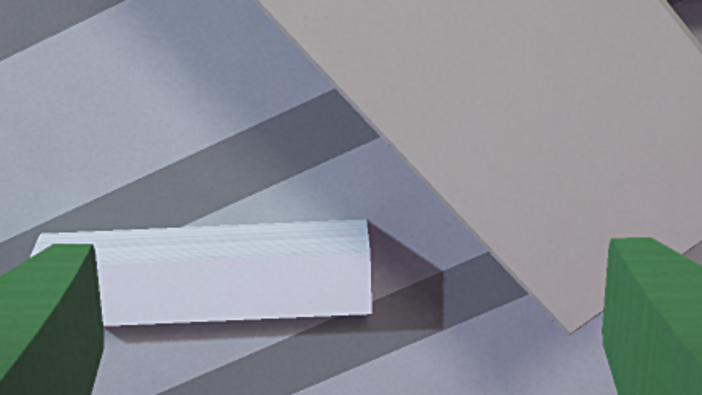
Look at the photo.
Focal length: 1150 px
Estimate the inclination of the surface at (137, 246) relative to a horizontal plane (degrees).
90
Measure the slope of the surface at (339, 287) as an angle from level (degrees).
0
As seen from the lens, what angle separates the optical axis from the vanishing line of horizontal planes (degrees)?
63
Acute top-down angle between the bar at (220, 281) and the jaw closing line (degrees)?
1
